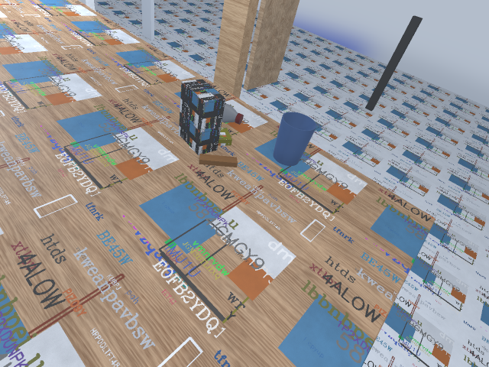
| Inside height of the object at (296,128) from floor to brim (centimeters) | 11 |
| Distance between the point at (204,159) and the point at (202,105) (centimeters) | 13 |
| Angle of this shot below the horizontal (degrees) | 41 |
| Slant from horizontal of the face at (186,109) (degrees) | 90 |
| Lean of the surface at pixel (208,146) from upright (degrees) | 0 |
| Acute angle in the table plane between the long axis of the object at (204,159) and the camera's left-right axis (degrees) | 6 |
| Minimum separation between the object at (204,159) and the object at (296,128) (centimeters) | 11 |
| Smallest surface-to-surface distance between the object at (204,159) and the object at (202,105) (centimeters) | 1 |
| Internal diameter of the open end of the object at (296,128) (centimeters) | 8 |
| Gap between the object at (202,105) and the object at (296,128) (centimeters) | 14 |
